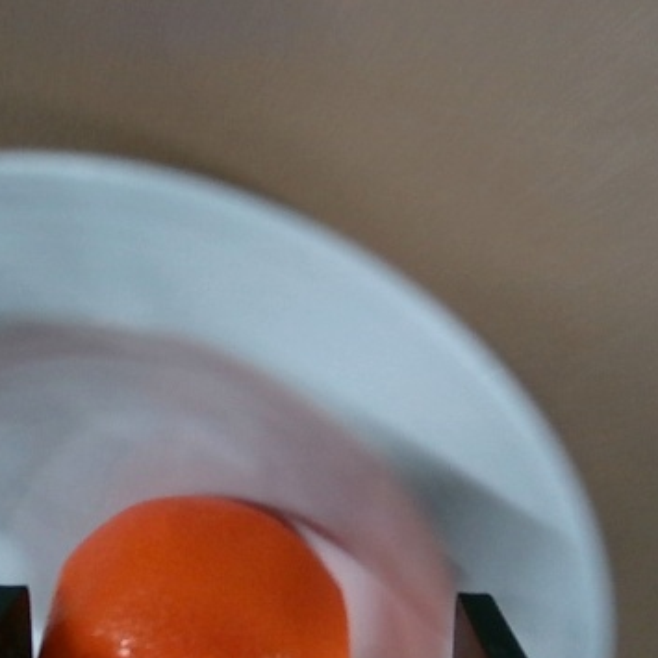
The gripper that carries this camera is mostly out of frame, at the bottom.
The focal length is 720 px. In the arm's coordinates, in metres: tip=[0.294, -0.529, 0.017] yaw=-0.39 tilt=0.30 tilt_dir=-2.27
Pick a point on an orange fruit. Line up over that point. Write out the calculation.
Orange fruit: pixel (188, 649)
Going straight down, the gripper lands at: (244, 631)
Gap right in the picture ≈ -0.005 m
Gap up in the picture ≈ 0.021 m, ignoring height (the point only appears below the landing spot because of the viewpoint)
Picture right, in the arm's axes = (cos(yaw), sin(yaw)) = (cos(-0.39), sin(-0.39)) = (0.925, -0.380)
Picture up, in the arm's axes = (-sin(yaw), cos(yaw)) = (0.380, 0.925)
Move = gap right × picture right + gap up × picture up = -0.005 × (0.925, -0.380) + 0.021 × (0.380, 0.925) = (0.003, 0.021) m
New position = tip + move = (0.294, -0.529) + (0.003, 0.021) = (0.297, -0.508) m
Length of the move = √(0.003² + 0.021²) = 0.021 m
Lined up already (within 0.02 m)? 0.021 ≥ 0.02, so no
